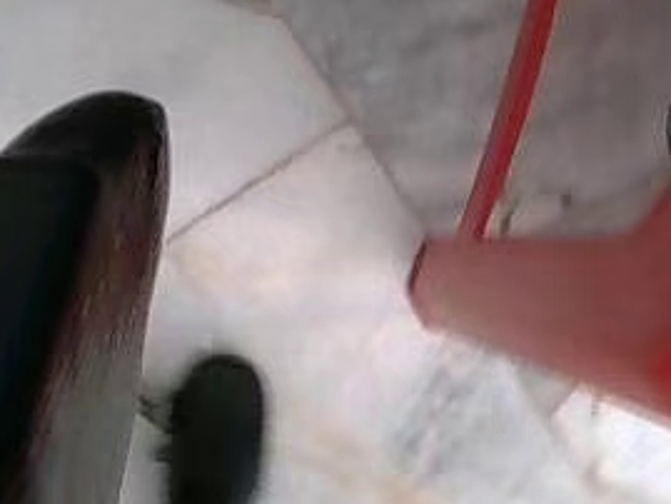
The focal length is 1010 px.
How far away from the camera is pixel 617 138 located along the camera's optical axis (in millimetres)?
732

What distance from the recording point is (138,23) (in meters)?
0.74

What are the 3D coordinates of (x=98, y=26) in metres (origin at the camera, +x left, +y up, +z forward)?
(0.178, 0.168, 0.736)

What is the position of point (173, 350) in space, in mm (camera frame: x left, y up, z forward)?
(119, -71, 753)

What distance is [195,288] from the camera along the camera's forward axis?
0.75 m

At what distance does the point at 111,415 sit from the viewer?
0.08 metres

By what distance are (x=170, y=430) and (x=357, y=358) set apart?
0.14 meters

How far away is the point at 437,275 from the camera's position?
680 millimetres

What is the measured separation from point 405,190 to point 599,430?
22.0 cm

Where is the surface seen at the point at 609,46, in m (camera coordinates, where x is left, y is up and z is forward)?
(-0.198, 0.148, 0.724)

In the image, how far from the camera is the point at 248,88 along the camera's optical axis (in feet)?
2.42

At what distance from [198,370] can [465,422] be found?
196 millimetres

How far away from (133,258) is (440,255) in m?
0.60

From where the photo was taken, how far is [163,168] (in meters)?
0.11

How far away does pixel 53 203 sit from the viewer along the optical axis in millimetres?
73

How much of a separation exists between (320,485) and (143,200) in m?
0.69

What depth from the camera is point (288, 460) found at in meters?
0.76

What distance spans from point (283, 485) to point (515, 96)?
33.3 cm
